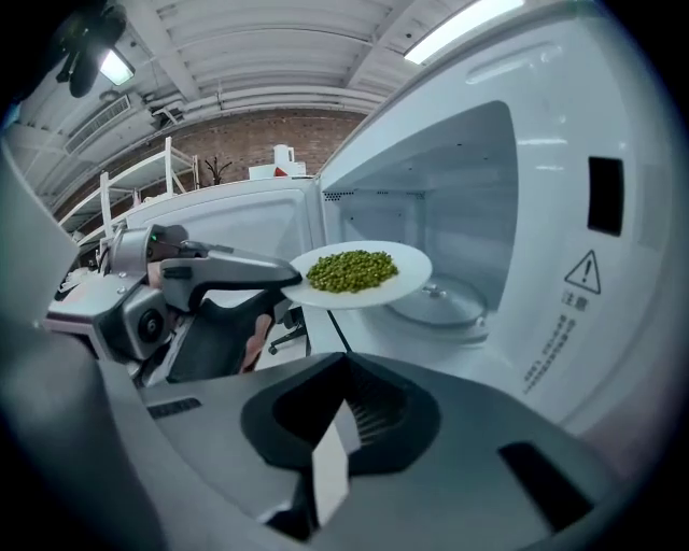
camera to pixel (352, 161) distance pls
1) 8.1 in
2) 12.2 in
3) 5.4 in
3) 5.4 in

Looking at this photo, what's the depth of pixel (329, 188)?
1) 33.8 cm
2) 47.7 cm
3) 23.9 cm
3) 23.9 cm

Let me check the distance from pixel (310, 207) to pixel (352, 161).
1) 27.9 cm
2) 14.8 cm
2) 14.8 cm

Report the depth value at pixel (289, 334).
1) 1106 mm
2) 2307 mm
1) 1106 mm

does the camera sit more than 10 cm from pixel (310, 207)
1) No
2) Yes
2) Yes

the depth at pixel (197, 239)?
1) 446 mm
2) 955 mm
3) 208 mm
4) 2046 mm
3) 208 mm

